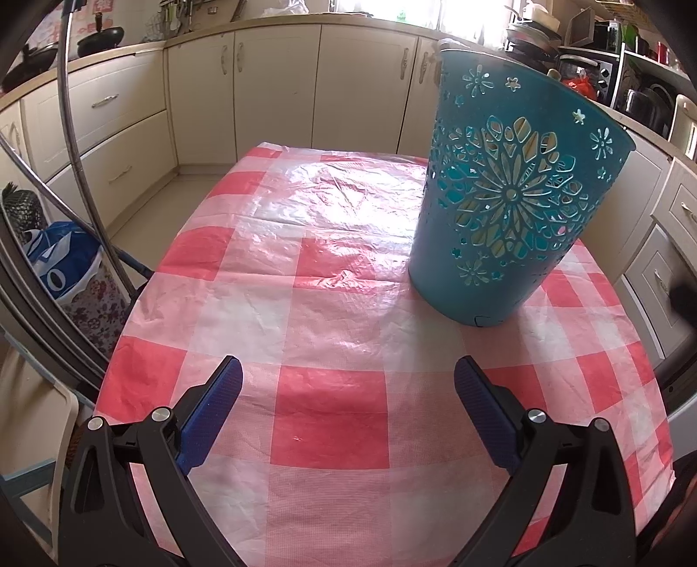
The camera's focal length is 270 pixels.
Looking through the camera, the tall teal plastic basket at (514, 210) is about 11 cm away.
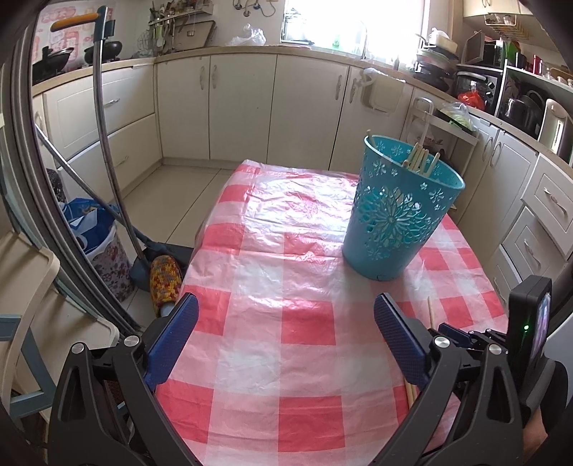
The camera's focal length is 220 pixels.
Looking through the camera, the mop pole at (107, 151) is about 32 cm away.
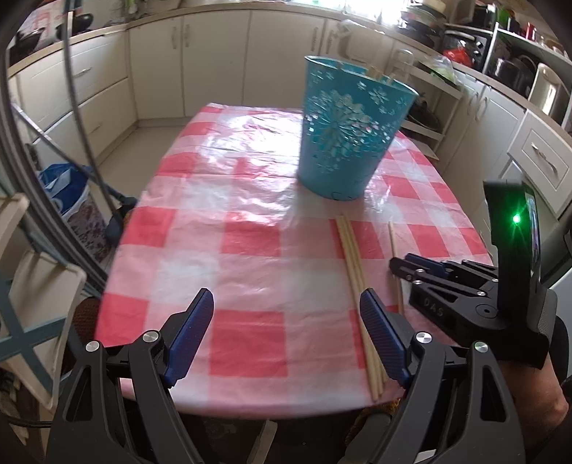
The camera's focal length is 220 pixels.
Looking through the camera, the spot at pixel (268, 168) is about 30 cm away.
